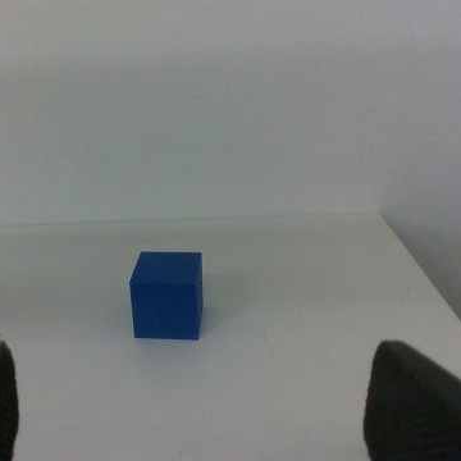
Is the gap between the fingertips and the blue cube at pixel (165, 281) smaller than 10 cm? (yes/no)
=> no
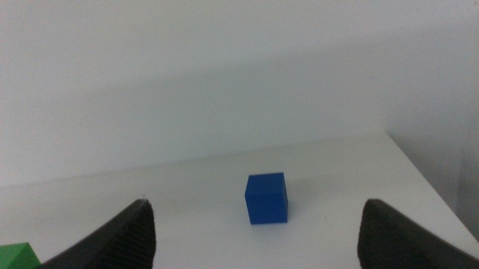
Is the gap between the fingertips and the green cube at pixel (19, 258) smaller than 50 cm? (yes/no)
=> yes
